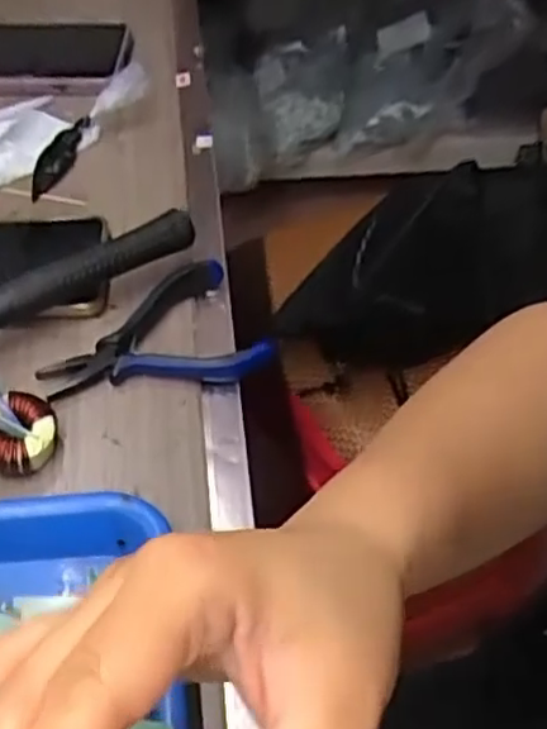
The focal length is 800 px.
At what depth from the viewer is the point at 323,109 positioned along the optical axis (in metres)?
1.516

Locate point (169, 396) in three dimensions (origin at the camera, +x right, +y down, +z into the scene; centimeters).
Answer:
(-5.5, 1.8, 41.5)

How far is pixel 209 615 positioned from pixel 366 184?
1519mm

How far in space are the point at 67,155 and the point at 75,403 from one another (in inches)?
7.79

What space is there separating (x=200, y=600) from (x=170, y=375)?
265mm

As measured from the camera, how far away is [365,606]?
192mm

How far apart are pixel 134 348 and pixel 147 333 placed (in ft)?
0.036

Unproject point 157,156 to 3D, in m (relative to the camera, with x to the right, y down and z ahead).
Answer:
(-0.080, -0.132, 0.561)

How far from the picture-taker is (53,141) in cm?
54.4

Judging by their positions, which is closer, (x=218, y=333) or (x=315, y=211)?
(x=218, y=333)

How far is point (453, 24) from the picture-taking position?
1.532m

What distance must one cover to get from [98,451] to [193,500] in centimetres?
5.5

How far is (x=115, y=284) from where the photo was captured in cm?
45.9

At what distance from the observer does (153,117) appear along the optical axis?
572mm

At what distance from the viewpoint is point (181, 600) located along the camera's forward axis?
158mm

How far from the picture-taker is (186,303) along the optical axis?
457mm

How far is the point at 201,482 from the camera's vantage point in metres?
0.385

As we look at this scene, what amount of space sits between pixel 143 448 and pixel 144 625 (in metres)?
0.247

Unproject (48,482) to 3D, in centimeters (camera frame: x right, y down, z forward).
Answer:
(-11.1, 5.8, 38.0)

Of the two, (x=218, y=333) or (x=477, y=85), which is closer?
(x=218, y=333)

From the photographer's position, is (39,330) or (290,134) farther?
(290,134)
